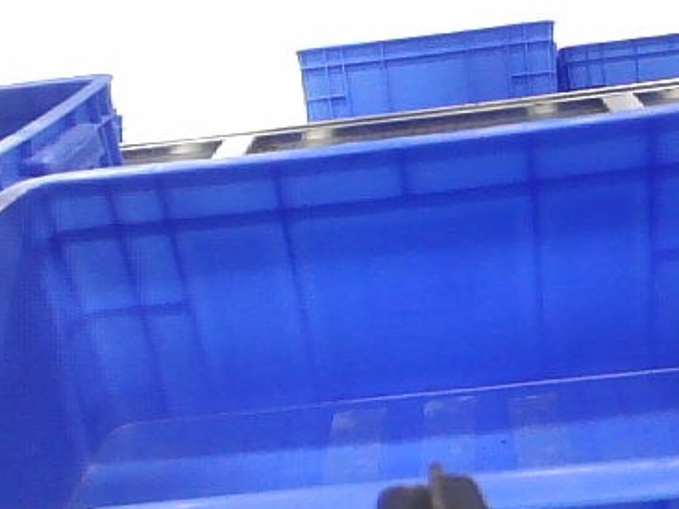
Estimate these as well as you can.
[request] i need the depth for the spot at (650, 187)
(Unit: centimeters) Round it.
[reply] Estimated at 49 centimeters.
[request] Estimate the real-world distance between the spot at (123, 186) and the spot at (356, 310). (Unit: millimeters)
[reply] The distance is about 146 millimeters.
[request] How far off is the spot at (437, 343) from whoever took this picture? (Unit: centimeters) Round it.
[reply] Maybe 53 centimeters.
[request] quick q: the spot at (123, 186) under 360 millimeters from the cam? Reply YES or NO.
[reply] NO
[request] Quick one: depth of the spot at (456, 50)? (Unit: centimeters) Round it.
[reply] Its depth is about 156 centimeters.
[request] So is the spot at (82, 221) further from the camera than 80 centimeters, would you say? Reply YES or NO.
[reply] NO
